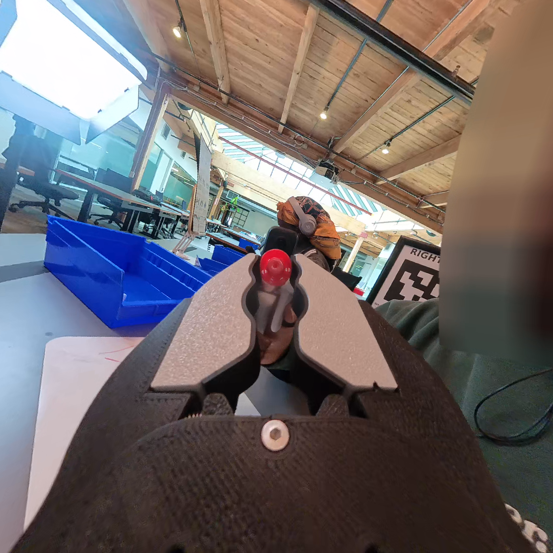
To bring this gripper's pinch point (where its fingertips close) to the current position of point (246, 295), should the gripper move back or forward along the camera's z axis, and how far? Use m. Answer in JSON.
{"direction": "back", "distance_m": 0.047}

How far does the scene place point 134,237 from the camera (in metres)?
0.622

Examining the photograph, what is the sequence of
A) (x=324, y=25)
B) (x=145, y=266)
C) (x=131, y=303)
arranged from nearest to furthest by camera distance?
1. (x=131, y=303)
2. (x=145, y=266)
3. (x=324, y=25)

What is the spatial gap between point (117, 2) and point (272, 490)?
604.8cm

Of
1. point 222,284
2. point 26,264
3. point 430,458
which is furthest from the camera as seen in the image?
point 26,264

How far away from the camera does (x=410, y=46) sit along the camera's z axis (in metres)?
2.073

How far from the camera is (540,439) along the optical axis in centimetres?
20.1

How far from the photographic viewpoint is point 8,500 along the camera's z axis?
6.22 inches

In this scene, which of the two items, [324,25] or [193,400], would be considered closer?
[193,400]

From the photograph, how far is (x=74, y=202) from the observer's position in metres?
4.392

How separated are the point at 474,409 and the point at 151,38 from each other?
589.7 cm

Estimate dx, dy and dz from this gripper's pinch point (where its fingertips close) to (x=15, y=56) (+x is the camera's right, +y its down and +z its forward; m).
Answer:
(-0.517, -0.427, 0.316)

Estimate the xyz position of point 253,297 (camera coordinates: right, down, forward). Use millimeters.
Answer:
(-10, 10, 106)

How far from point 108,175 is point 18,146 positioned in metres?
4.643

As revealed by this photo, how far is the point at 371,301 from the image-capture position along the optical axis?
807mm

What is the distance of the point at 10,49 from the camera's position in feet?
1.454

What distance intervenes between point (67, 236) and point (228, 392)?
52.6 cm

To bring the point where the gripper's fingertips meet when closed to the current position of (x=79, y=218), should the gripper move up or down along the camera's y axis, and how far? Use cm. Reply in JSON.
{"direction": "up", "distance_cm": 70.0}

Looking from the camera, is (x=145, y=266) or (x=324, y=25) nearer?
(x=145, y=266)

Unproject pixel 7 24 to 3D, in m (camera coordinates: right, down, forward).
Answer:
(-0.428, -0.400, 0.368)

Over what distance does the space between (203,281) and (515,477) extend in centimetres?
54.8

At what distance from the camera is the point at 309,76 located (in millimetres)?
3444

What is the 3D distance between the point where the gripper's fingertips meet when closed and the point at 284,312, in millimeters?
101

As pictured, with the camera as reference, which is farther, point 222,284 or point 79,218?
point 79,218

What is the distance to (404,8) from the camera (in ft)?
7.006

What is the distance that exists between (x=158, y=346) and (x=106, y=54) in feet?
2.154

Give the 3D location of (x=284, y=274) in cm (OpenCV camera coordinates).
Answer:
(0.5, -0.1, 12.6)
